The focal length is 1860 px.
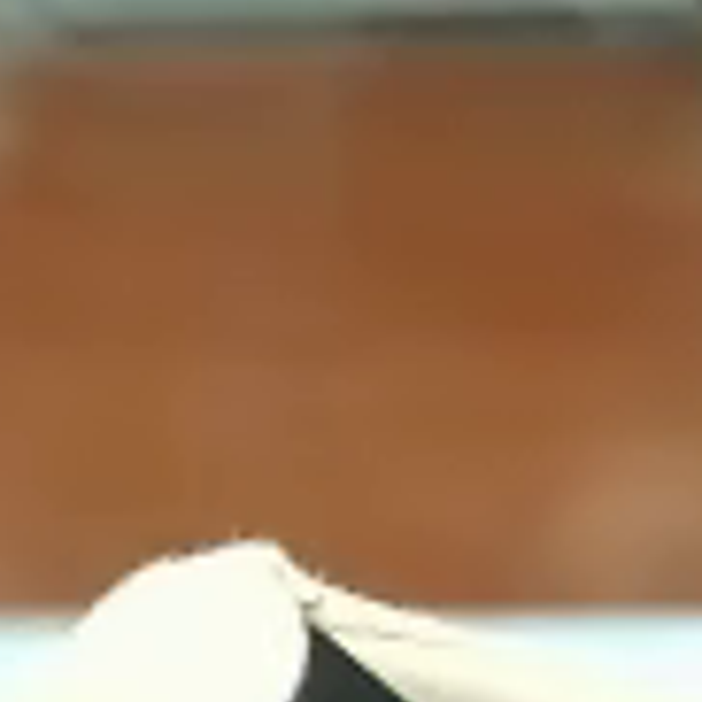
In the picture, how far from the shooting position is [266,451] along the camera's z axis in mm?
936

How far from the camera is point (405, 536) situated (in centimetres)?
89.6

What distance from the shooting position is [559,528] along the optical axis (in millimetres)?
911

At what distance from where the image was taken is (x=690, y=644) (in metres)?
0.859

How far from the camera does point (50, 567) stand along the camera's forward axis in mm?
863

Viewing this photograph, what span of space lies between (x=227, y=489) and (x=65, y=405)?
105 mm

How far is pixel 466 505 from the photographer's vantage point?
0.917 m

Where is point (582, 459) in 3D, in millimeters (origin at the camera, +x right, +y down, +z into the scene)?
(118, 55, 952)

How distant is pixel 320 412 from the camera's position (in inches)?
37.92

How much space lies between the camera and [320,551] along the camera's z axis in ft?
2.896

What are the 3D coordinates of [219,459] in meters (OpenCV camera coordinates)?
(-0.066, 0.054, 0.930)

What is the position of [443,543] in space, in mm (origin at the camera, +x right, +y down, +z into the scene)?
(44, 93, 894)

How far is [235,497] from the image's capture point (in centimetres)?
90.8
